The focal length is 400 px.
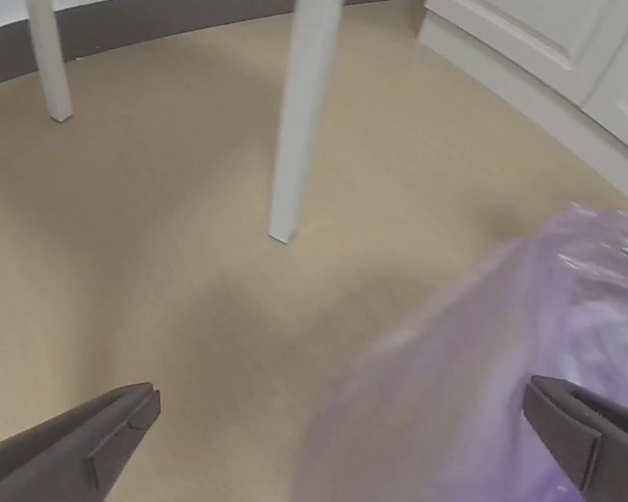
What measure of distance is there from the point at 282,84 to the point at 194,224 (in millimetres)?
317

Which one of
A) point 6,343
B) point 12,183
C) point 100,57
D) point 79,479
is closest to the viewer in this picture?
point 79,479

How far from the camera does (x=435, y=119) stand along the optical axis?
645 mm

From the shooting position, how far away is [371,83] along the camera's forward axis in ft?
2.218

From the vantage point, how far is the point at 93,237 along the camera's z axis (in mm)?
411

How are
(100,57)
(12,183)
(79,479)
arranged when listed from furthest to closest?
(100,57), (12,183), (79,479)

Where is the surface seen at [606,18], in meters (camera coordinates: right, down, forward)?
(0.478, -0.362, 0.484)

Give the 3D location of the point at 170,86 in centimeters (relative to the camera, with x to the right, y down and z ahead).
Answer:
(-22.8, -25.2, 57.7)

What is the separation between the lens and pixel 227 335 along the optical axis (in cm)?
38.2

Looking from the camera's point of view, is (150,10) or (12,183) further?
(150,10)

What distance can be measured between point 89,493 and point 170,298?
33.5cm

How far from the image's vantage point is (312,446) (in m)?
0.336

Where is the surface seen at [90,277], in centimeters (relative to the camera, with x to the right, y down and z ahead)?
(-22.9, 3.3, 38.6)

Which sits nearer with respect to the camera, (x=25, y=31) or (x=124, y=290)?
(x=124, y=290)

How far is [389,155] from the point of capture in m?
0.569

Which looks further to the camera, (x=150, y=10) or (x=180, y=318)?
(x=150, y=10)

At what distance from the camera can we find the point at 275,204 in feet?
1.339

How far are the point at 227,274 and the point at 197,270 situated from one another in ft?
0.101

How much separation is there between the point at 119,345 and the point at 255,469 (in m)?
0.165

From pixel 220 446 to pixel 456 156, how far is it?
20.10 inches

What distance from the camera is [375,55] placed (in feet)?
2.423

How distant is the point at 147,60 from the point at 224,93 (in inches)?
6.58

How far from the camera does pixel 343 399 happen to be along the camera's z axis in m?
0.357
